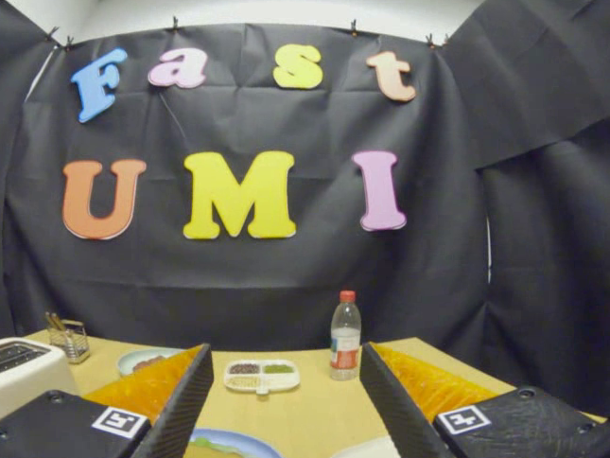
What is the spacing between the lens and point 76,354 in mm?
514

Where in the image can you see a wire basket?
(69, 337)

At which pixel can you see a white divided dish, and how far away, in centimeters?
(261, 377), 57.9 centimeters

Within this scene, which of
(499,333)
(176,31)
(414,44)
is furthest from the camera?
(414,44)

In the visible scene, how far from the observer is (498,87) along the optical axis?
0.824m

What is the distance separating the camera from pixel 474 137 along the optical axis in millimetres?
995

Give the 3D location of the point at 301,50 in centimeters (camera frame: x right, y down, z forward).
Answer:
(-0.9, -82.0, 102.7)

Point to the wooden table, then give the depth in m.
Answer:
(311,424), 0.403 m

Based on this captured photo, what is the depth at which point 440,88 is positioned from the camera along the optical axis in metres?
1.047

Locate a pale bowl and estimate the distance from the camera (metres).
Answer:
[141, 358], 0.611 metres

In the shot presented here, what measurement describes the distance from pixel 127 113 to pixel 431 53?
1318 millimetres

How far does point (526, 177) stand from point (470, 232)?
30.9 cm

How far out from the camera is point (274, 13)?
1036 millimetres

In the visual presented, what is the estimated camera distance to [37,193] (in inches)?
29.70

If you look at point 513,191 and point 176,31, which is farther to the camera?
point 176,31

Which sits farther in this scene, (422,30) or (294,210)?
(422,30)

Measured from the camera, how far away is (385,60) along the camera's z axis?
3.450 feet

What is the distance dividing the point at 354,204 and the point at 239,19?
1.062 m

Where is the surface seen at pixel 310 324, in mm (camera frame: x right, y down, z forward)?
(20, 355, 948)

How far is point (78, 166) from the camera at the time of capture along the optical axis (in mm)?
838

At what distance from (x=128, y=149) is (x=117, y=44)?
622mm

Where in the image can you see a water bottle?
(346, 337)
